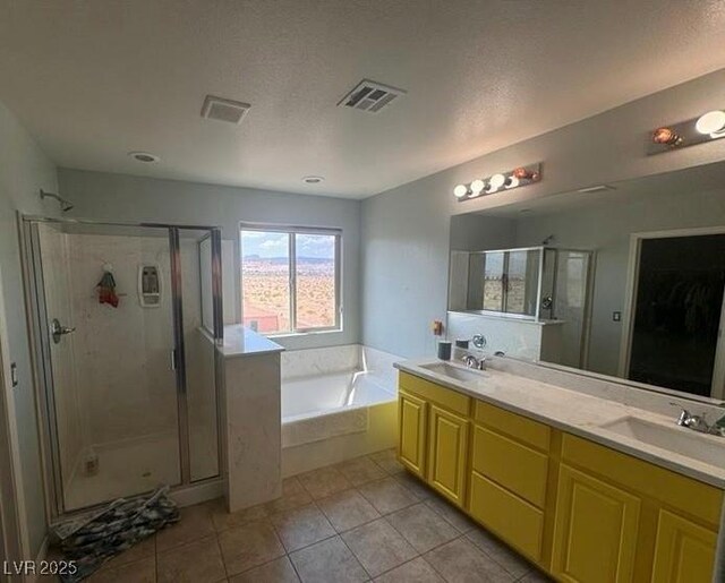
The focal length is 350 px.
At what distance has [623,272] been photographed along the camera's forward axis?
1941 mm

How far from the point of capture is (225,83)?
62.4 inches

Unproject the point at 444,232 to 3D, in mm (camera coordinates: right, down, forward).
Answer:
(689, -494, 2955)

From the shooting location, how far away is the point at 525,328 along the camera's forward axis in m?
2.42

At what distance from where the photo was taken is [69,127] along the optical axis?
80.7 inches

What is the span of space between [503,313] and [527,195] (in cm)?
86

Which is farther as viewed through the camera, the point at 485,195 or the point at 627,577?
the point at 485,195

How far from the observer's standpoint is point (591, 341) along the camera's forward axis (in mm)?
2086

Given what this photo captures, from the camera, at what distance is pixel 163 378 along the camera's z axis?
3.14 meters

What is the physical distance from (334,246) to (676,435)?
131 inches

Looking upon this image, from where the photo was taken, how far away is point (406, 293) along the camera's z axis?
3.46 m

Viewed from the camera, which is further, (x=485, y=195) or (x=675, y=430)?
(x=485, y=195)

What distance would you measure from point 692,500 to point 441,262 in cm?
208

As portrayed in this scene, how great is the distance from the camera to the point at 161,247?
2.83 meters

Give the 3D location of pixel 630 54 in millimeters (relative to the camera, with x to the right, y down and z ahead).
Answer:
(1045, -924, 1374)

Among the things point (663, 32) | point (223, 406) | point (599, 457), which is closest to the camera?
point (663, 32)

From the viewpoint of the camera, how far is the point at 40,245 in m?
2.14

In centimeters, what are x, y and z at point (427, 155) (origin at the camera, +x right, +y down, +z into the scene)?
(48, -100, 259)

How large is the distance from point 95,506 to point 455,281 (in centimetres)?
292

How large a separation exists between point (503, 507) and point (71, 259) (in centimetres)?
355

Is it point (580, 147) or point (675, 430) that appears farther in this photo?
point (580, 147)

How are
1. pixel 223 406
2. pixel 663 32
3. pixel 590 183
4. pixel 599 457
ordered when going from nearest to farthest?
pixel 663 32 → pixel 599 457 → pixel 590 183 → pixel 223 406

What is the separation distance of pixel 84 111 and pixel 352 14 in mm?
1589
